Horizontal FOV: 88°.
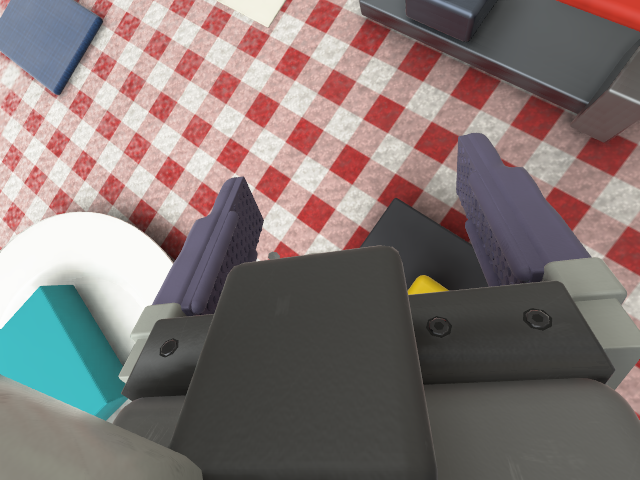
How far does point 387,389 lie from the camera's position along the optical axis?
3.8 centimetres

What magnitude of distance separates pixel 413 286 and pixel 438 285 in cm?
1.4

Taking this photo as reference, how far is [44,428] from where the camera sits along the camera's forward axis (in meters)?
0.030

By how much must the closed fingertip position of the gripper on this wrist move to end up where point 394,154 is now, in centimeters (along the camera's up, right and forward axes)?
(4.3, 4.7, 11.5)

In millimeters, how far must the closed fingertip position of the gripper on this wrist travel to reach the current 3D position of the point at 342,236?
122

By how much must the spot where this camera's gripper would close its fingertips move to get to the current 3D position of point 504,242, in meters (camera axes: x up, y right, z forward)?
(-0.027, 0.037, -0.063)

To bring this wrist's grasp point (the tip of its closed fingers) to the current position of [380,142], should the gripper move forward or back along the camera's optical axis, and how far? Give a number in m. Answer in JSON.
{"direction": "forward", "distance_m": 0.119}

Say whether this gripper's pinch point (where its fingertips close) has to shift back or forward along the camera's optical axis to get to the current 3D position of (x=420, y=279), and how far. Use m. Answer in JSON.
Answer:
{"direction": "forward", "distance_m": 0.042}

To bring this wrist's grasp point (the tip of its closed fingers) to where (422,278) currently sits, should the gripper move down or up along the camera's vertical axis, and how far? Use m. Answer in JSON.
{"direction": "down", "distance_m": 0.049}

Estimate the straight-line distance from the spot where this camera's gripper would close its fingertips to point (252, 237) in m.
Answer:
0.052

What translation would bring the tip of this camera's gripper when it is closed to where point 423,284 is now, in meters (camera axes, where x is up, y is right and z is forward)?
(-0.053, 0.047, 0.040)

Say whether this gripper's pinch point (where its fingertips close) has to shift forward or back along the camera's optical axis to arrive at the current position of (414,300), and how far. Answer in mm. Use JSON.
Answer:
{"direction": "back", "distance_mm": 83}

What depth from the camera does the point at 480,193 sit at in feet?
0.358

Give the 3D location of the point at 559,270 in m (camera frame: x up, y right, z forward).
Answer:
(-0.007, 0.056, 0.078)

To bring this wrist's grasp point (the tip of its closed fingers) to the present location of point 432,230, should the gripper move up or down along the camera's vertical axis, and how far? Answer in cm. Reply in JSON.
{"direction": "down", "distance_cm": 2.0}

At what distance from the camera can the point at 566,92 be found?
22.5 centimetres

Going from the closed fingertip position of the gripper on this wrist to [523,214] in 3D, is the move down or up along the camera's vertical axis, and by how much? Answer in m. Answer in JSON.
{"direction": "down", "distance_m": 0.019}

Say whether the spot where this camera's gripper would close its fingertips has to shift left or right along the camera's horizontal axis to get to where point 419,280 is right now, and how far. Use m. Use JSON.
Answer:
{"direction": "right", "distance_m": 0.045}
